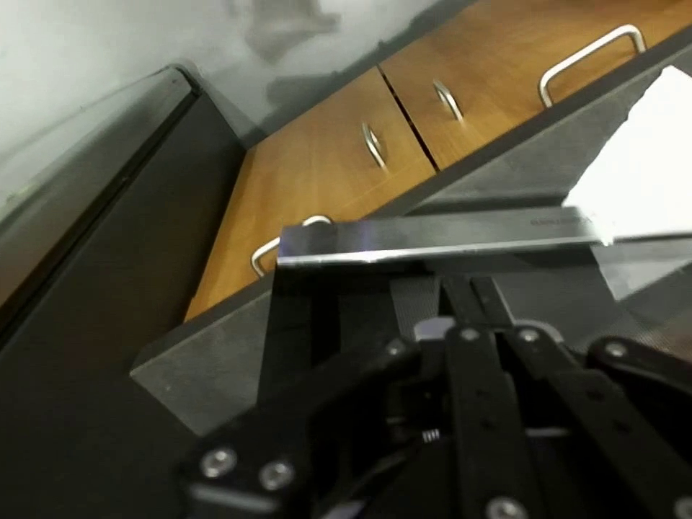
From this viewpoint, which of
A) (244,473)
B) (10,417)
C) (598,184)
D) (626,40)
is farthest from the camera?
(626,40)

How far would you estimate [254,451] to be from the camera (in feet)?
0.291

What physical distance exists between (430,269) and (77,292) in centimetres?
37.0

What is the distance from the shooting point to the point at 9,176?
132.8cm

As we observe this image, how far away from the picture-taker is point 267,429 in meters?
0.093

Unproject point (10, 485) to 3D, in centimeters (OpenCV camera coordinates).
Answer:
(-23.4, 15.8, 38.5)

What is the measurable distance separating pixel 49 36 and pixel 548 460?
137.6 centimetres

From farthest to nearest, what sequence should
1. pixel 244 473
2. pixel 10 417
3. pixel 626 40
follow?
pixel 626 40 → pixel 10 417 → pixel 244 473

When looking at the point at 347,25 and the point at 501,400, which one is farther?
the point at 347,25

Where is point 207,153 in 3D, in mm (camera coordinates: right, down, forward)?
(-277, -212, 1083)

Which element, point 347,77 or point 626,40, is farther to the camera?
point 347,77

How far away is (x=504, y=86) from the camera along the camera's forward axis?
25.90 inches

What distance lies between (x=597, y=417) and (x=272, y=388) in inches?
8.25

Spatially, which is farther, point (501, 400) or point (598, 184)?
point (598, 184)

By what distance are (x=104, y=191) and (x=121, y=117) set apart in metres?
0.389

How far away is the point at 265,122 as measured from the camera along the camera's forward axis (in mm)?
1333

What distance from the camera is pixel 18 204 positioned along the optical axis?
0.569m

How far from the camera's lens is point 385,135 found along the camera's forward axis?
78.4 cm

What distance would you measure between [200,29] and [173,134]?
364 millimetres

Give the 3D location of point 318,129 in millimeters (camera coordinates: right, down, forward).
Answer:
(-53, -259, 1058)

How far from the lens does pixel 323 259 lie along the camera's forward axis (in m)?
0.390

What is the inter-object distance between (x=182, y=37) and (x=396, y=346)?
1265 mm

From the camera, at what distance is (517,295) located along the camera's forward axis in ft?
1.185
